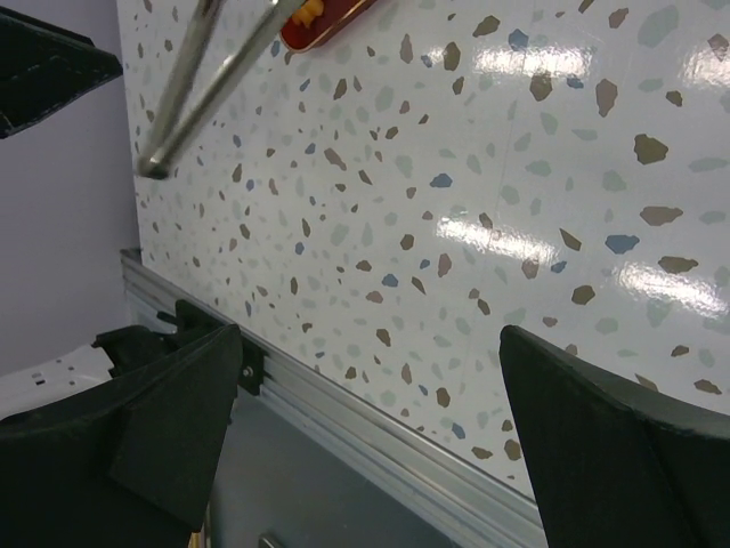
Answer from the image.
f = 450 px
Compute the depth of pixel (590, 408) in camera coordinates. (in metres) Looks like 0.087 metres.
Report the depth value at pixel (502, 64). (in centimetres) The depth is 29.9 centimetres.
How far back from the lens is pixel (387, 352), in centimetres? Roughly 42.8 centimetres from the viewpoint.
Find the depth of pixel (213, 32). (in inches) The camera is 19.1 inches from pixel (213, 32).
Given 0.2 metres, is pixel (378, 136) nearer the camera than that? No
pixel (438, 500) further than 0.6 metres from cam No
